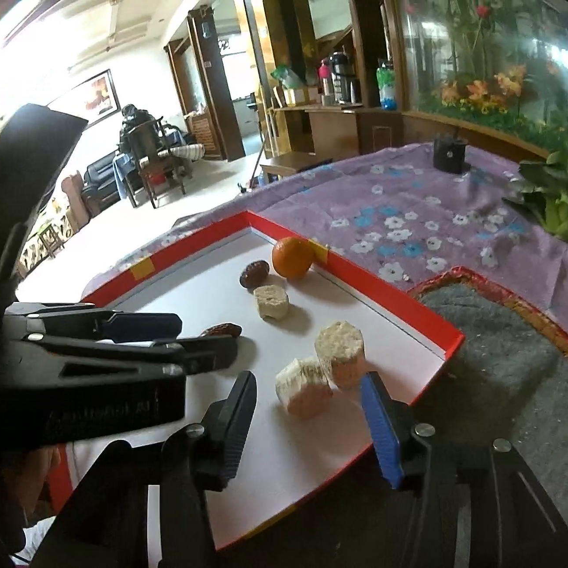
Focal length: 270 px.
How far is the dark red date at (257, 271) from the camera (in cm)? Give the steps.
Actual size ≈ 2.9 cm
Opposite edges: (245, 288), (265, 261)
Size in pixels = sqrt((265 - 245)^2 + (288 - 261)^2) = 34 px
Depth = focal length * actual size / size in pixels = 270 * 2.9 / 34 = 23.0 cm
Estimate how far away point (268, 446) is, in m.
0.13
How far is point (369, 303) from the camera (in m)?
0.19
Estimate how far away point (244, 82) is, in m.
2.96
